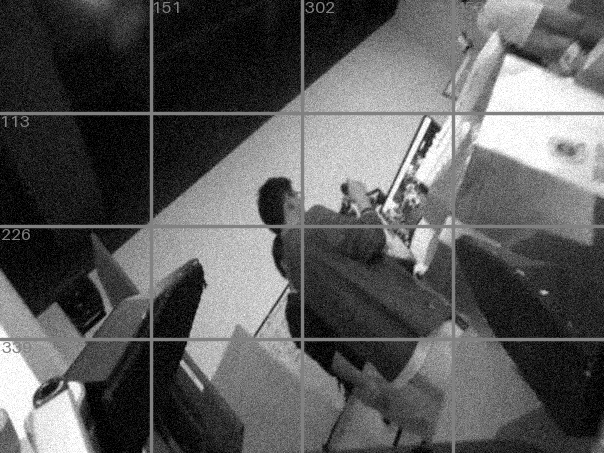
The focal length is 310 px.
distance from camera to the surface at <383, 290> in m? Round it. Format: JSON {"estimate_m": 1.5}
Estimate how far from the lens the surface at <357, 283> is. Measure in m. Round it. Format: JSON {"estimate_m": 1.5}
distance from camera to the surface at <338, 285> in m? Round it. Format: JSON {"estimate_m": 1.5}
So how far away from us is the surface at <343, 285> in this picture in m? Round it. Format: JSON {"estimate_m": 1.5}
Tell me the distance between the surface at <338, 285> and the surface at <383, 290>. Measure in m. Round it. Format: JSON {"estimate_m": 0.2}
